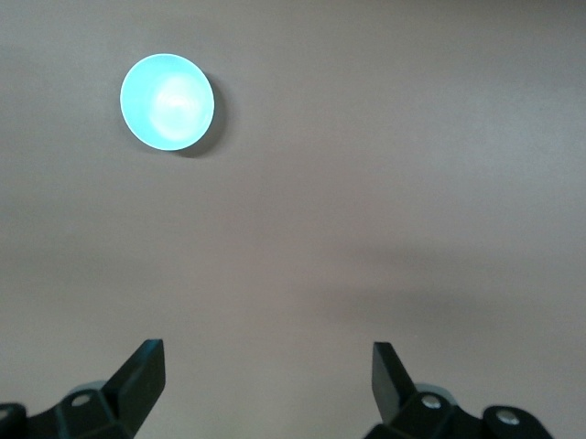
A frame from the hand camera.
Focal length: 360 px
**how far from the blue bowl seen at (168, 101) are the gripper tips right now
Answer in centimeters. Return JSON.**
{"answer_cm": 42.8}

